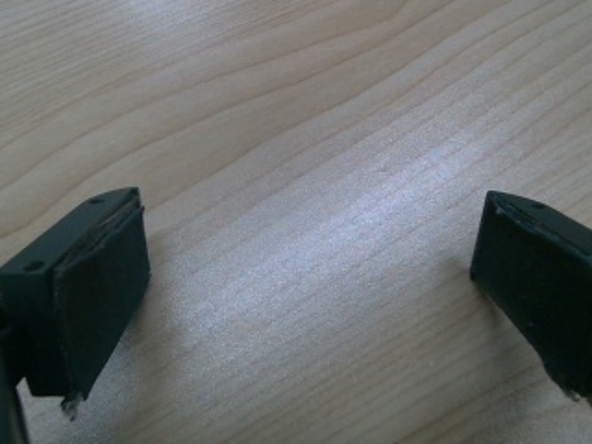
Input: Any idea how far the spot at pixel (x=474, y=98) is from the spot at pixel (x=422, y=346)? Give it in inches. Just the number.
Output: 3.2
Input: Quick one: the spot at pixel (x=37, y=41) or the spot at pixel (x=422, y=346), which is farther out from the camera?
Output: spot at pixel (x=37, y=41)
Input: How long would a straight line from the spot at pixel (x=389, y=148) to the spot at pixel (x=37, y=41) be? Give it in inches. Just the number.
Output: 4.8
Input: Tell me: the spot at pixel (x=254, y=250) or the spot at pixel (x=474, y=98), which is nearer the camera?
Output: spot at pixel (x=254, y=250)
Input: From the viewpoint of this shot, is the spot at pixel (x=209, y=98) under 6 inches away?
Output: Yep
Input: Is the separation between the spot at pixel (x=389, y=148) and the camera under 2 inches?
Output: Nope
